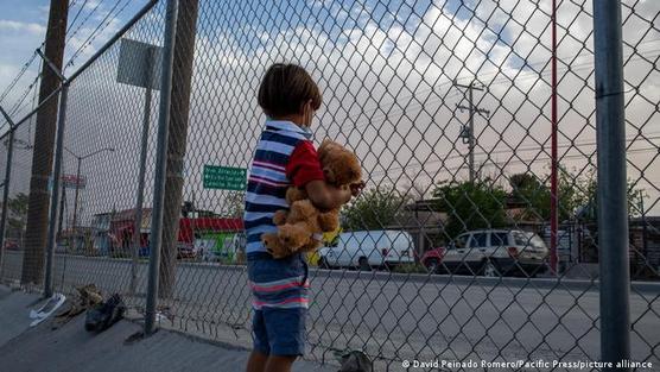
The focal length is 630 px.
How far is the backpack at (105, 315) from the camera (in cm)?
473.8
